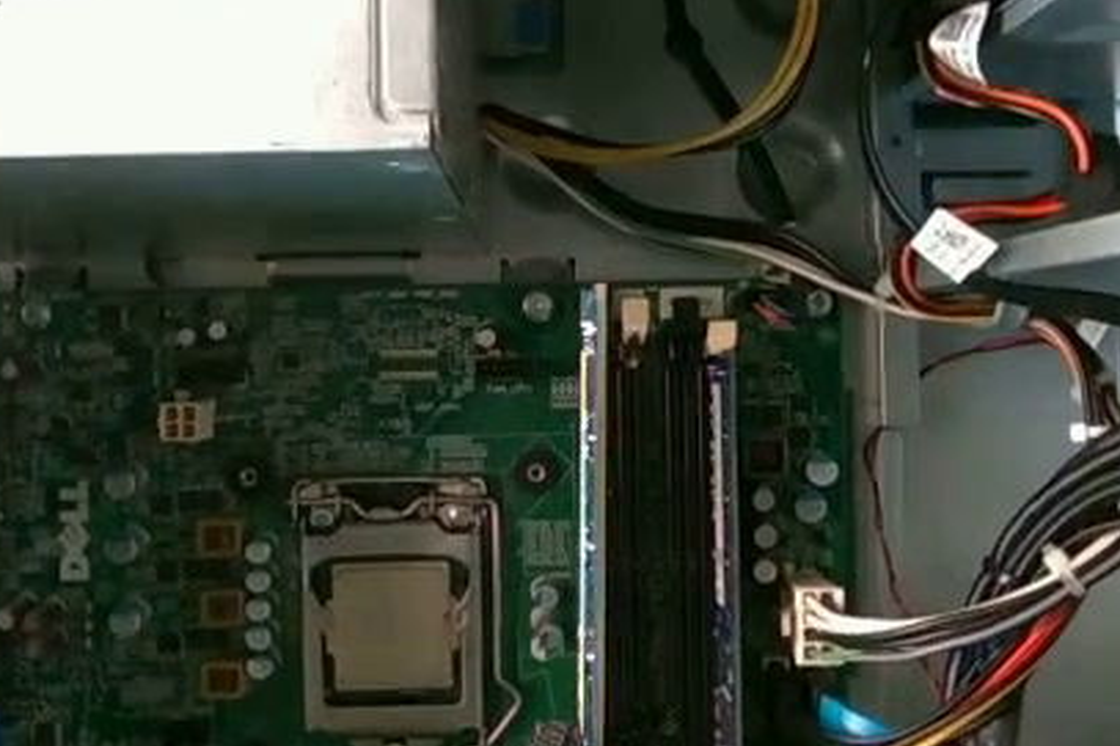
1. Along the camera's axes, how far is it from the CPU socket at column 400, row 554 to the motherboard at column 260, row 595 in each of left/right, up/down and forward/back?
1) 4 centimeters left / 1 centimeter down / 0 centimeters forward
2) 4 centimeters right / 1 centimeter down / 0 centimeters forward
1)
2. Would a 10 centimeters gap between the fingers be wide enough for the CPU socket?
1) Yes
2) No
1)
